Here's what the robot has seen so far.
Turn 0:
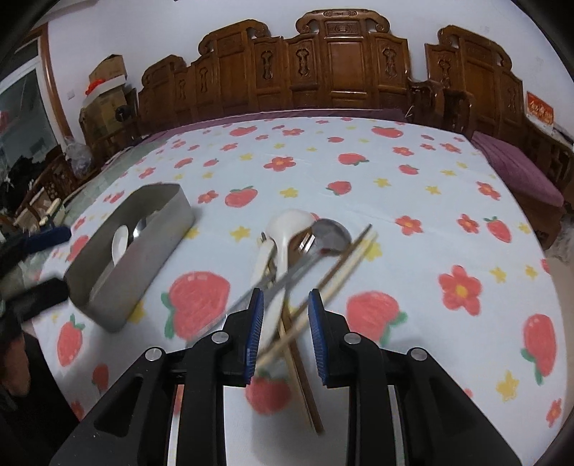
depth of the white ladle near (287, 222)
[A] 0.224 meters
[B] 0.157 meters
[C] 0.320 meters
[A]
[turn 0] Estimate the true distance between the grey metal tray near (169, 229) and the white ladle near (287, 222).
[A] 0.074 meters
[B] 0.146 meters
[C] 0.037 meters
[B]
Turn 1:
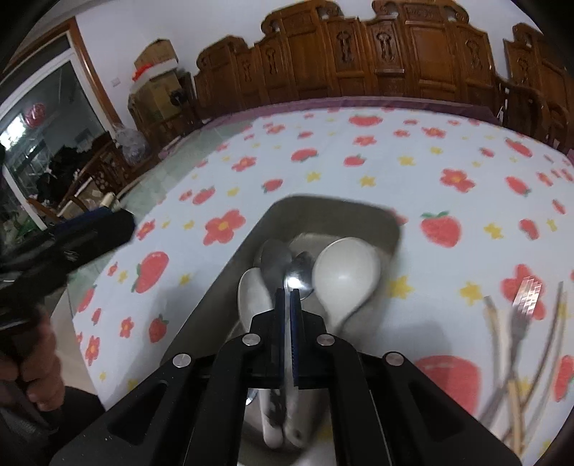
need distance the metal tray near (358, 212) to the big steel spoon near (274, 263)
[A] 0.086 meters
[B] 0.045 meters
[A]
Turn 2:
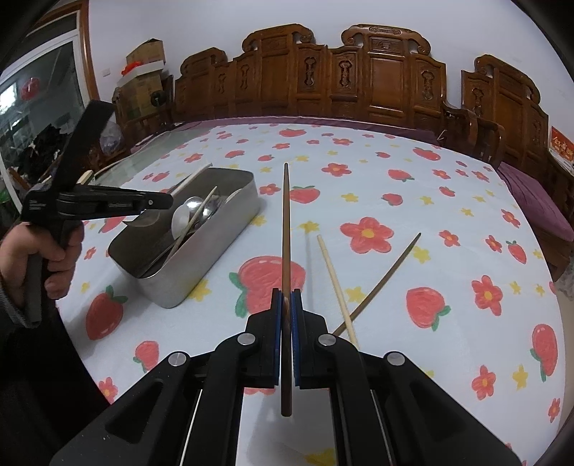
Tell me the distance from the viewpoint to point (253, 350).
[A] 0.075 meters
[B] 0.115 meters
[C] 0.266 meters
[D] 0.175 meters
[A]
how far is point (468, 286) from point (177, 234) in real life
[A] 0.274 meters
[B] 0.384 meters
[B]
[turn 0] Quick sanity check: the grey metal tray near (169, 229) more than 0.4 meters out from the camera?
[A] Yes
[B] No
[B]
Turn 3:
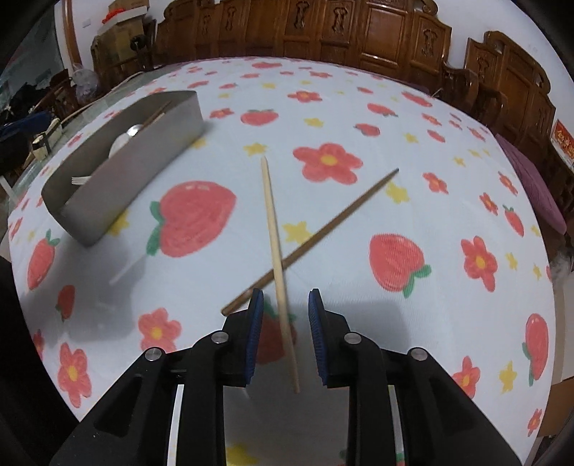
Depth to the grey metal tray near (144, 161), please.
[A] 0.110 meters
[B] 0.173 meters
[B]
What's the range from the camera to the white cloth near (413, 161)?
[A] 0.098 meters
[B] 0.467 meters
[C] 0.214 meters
[C]
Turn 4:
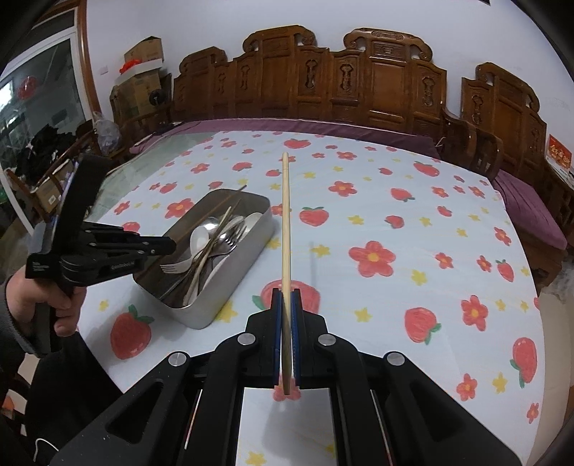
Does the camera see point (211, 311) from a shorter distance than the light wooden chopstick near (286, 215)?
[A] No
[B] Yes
[A]
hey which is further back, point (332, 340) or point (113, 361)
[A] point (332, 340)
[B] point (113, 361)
[B]
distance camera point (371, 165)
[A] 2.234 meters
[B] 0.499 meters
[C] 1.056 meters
[B]
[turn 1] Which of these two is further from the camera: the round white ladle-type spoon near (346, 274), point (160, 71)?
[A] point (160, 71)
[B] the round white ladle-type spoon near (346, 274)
[A]
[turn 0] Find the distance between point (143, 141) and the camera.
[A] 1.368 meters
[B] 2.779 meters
[A]
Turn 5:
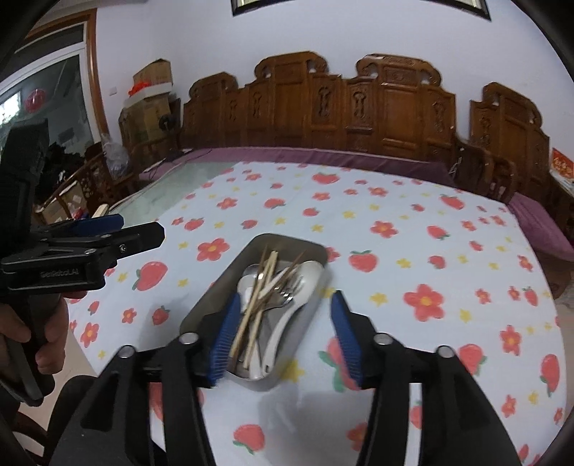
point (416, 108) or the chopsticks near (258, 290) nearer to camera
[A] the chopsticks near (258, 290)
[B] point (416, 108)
[A]
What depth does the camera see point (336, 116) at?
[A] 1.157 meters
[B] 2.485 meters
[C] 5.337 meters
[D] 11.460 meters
[A]
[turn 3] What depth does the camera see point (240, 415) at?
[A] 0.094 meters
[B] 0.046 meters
[A]
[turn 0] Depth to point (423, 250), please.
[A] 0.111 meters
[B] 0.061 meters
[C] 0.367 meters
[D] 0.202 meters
[D]
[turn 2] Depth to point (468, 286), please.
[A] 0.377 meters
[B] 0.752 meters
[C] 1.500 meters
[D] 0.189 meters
[D]
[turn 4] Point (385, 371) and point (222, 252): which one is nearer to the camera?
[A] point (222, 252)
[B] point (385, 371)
[B]
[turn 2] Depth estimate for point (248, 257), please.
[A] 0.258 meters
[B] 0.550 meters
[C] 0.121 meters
[A]
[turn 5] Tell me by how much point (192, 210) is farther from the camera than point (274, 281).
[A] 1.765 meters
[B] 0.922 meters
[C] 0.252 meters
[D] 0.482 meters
[C]
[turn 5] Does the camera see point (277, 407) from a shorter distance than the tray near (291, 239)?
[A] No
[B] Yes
[B]
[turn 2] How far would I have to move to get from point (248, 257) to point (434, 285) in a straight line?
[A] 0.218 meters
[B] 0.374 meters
[A]
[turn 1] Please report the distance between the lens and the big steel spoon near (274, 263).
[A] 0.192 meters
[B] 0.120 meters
[A]
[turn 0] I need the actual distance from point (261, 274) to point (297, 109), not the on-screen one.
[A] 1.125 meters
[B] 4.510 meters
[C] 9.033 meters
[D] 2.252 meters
[A]
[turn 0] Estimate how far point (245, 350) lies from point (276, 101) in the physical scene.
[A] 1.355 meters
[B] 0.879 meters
[A]
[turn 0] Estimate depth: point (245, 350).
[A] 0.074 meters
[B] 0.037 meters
[A]
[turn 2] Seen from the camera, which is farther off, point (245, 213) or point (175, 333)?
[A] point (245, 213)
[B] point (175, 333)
[A]
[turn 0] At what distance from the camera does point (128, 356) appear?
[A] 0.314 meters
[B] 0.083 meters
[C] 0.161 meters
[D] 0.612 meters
[C]
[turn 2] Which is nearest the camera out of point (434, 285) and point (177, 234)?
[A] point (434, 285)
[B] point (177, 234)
[A]
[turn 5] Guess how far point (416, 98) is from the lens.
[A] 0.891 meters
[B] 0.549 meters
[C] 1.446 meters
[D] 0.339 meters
[A]
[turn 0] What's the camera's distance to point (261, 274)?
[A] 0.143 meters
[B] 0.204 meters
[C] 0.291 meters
[B]
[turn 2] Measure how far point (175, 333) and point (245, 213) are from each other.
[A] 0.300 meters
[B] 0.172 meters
[B]
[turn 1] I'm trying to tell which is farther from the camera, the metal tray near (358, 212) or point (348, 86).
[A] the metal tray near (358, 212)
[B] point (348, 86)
[B]
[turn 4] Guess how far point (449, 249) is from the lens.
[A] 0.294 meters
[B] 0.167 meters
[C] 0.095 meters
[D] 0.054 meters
[A]
